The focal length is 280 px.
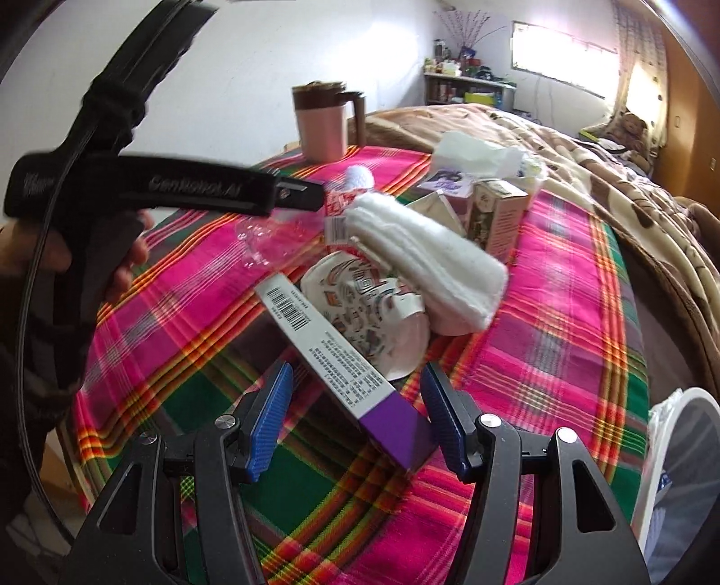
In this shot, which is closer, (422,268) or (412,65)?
(422,268)

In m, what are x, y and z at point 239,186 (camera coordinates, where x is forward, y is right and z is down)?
(0.090, -0.042, -0.042)

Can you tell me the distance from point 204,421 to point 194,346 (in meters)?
0.060

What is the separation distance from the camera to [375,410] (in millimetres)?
106

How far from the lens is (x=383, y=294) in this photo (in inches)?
5.34

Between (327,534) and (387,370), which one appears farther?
(387,370)

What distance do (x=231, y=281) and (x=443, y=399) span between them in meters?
0.194

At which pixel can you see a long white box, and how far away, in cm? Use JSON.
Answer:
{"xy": [333, 351], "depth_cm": 12.7}

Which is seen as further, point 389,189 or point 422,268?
point 389,189

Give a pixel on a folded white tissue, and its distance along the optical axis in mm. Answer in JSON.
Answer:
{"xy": [428, 261], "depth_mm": 139}

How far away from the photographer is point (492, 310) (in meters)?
0.140

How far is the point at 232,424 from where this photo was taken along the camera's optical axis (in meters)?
0.072

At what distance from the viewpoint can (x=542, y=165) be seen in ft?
0.871

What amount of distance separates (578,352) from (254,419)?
20.3 centimetres

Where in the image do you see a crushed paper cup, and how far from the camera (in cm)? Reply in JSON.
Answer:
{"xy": [365, 306], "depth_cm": 14.0}

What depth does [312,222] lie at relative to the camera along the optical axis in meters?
0.271

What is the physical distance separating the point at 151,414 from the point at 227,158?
1284 millimetres

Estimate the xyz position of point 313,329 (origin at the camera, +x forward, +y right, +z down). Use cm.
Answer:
(13.7, -2.0, 1.5)

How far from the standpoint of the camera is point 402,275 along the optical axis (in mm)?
142

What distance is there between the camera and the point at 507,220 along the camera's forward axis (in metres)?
0.164
